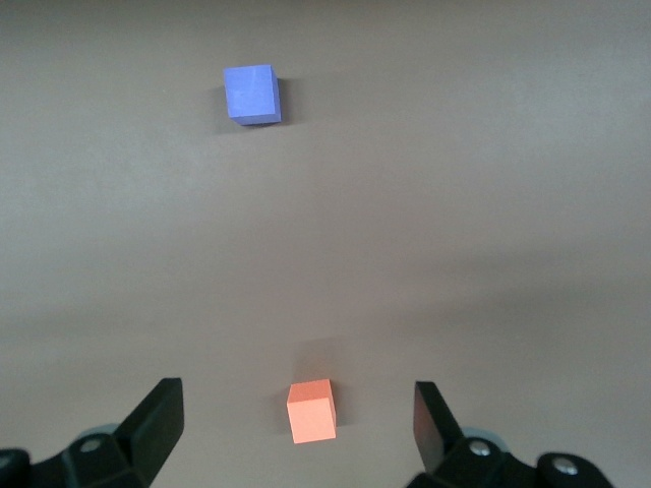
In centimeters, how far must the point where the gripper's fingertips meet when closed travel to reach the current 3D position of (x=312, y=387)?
45.6

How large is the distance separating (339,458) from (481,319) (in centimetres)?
31.5

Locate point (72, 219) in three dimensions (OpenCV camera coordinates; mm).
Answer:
(-374, -39, 572)

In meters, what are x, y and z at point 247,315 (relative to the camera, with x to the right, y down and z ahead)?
(-0.121, 0.106, 0.593)

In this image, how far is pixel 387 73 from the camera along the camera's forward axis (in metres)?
0.541

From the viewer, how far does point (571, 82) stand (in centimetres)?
54.1

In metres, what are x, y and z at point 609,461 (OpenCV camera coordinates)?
(0.451, 0.345, 0.625)

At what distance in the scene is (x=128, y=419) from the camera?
120 millimetres

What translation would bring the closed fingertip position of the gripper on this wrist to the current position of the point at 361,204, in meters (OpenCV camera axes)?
(0.059, -0.118, 0.403)

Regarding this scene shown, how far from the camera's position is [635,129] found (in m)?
0.550

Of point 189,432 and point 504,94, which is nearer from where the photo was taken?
point 504,94

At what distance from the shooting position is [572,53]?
53.6cm

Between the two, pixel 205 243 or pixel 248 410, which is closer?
pixel 205 243

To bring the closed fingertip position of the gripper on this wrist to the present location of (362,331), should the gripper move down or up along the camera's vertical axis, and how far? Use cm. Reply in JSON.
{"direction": "down", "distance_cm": 7.1}

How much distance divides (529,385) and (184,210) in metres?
0.587

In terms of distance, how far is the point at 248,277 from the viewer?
0.584 m

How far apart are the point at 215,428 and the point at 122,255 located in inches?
12.02

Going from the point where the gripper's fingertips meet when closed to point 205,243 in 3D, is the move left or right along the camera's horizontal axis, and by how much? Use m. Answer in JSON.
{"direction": "left", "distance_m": 0.168}

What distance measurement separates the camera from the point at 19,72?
1.779ft

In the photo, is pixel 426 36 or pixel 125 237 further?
pixel 125 237

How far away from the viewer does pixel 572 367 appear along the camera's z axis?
1.976 feet

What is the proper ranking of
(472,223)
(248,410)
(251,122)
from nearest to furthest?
(251,122) < (472,223) < (248,410)

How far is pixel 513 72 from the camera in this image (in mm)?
540

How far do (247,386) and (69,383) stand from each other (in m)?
0.279

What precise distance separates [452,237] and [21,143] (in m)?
0.632

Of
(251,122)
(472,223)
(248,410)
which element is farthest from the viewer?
(248,410)

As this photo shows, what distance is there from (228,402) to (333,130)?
0.443 meters
